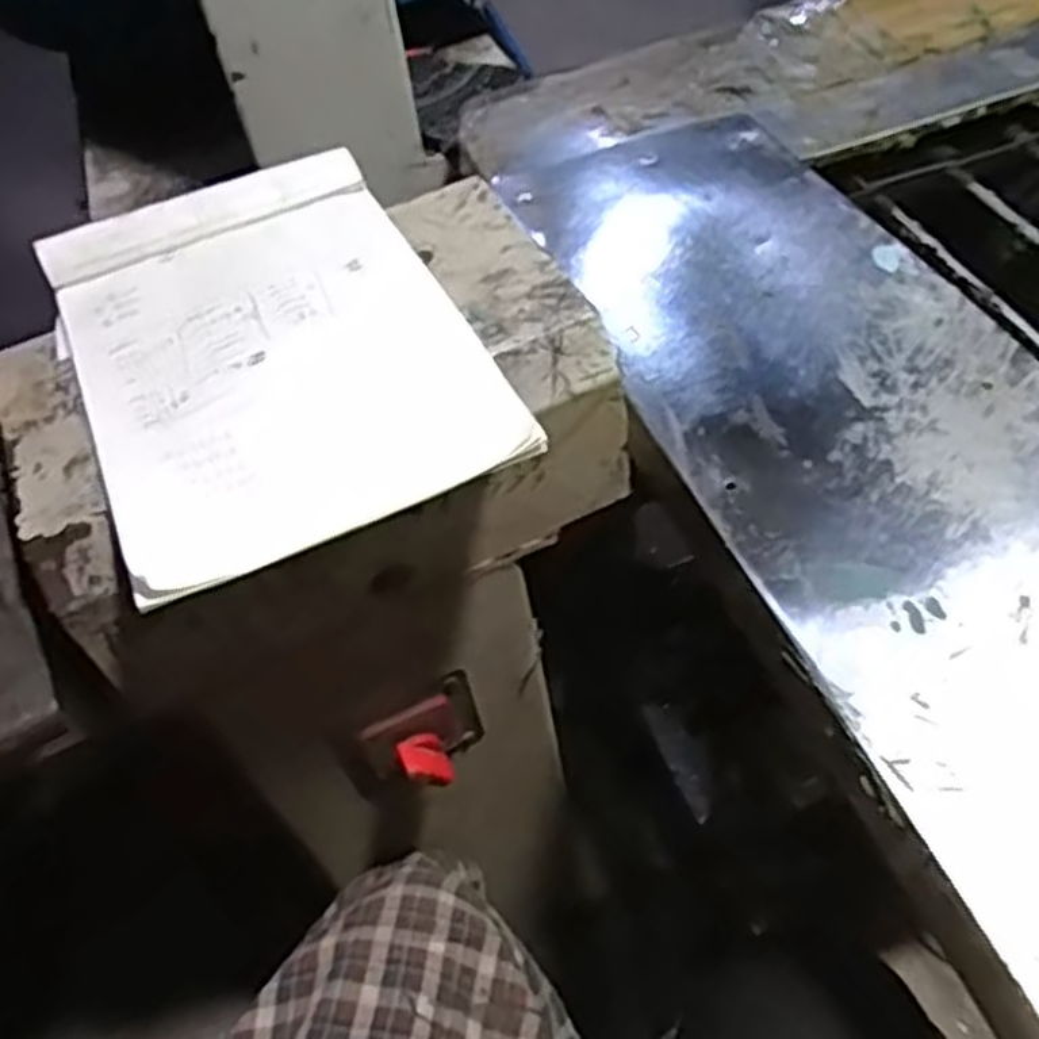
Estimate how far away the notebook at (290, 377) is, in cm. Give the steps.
Endpoints: (124, 565), (543, 427)
Physical size ≈ 22.5 cm
Size in the image = √((543 - 124)² + (565 - 427)²) = 441 px
Focal length ≈ 990 px
Distance = focal length × physical size / size in the image = 990 × 22.5 / 441 = 50.5 cm
